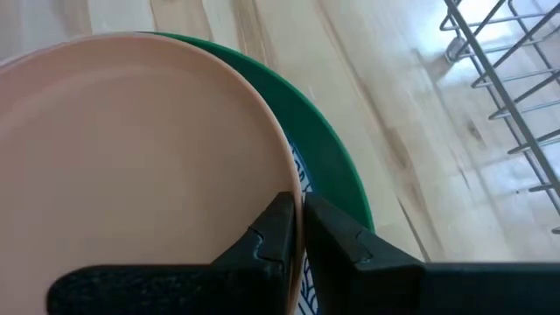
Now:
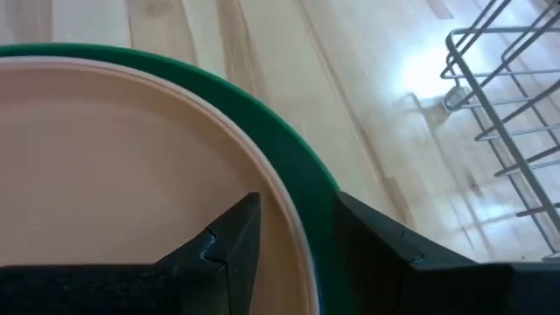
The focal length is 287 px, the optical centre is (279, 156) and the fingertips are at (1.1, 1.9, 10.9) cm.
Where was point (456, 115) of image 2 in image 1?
[458, 65]
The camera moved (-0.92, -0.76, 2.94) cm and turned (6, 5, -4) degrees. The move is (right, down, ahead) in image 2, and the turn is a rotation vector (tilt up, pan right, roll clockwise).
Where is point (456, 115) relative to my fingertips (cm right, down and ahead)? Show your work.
Same point in image 1: (458, 65)
Lens distortion: small
Without the rotation = (458, 65) rotated by (-6, -5, 4) degrees = (426, 111)
Parallax in x = 426 - 456 = -30 px
Pixels from centre = 426 - 279 = 147 px
Depth = (focal length × move right - pixels from centre × move ahead) / parallax = (287 × (-0.92) - 147 × 2.94) / (-30) = (-264.04 - 432.18) / (-30) = -696.22 / (-30) = 23.2 cm
Right of the camera ≈ 14.5 cm
Down from the camera ≈ -3.3 cm
Offset = (right, down, depth) - fingertips = (14.5, -3.3, 23.2) - (1.1, 1.9, 10.9) = (13.4, -5.2, 12.3) cm
Would closing now pinch that exact spot? no
